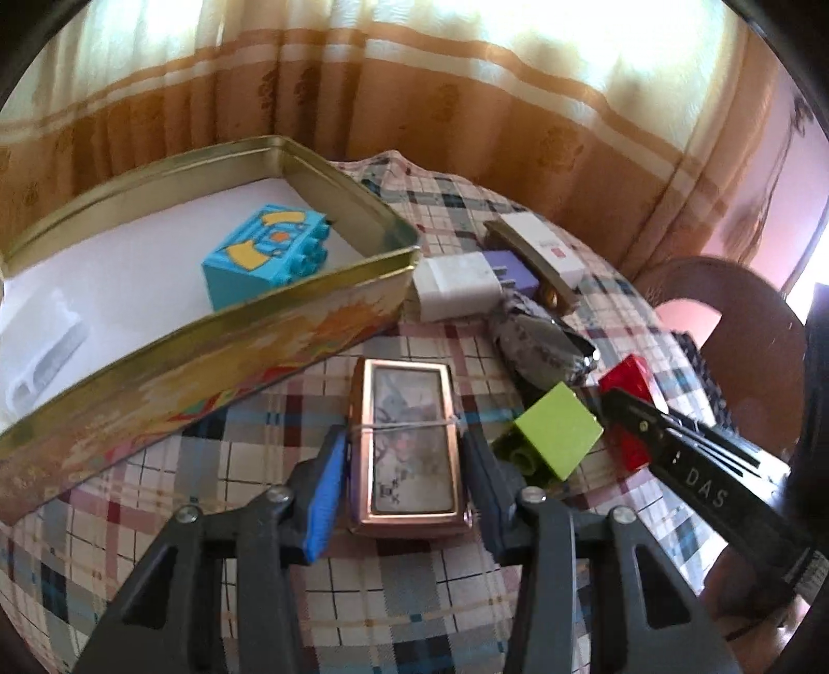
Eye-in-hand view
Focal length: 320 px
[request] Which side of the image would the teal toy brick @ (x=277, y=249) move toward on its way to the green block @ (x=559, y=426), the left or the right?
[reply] right
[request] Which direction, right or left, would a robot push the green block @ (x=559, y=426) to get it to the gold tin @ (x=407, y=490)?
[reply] left
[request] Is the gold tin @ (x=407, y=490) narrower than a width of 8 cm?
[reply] Yes.
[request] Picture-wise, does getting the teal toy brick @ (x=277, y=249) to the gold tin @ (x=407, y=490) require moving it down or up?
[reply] down
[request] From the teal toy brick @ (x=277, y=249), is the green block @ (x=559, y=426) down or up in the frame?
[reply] down
